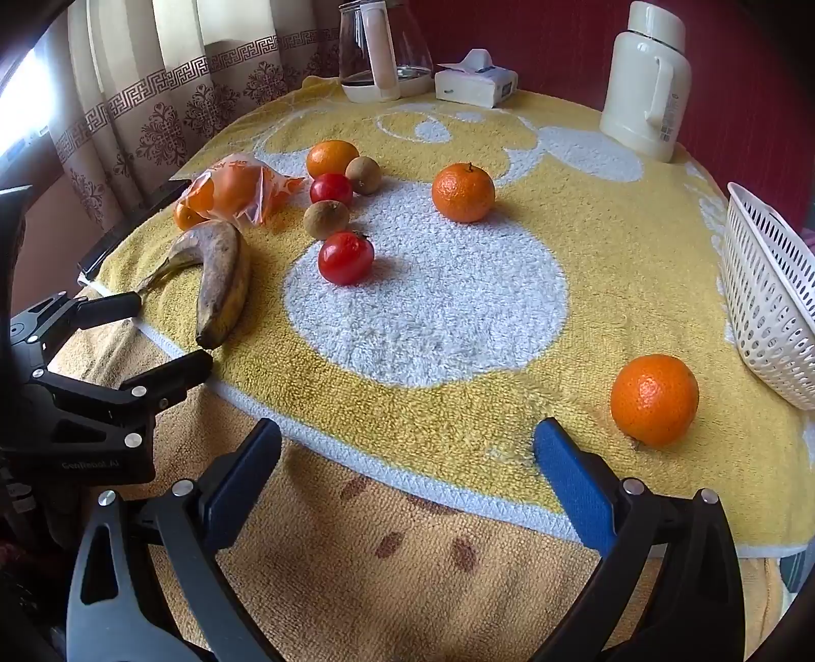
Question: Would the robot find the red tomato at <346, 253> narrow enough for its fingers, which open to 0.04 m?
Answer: Yes.

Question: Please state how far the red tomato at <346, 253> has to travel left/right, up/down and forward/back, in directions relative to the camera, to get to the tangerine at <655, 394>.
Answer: Right: 0.115 m / down: 0.059 m / back: 0.059 m.

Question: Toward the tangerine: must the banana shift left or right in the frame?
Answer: Right.

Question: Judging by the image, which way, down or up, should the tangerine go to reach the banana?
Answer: Up.

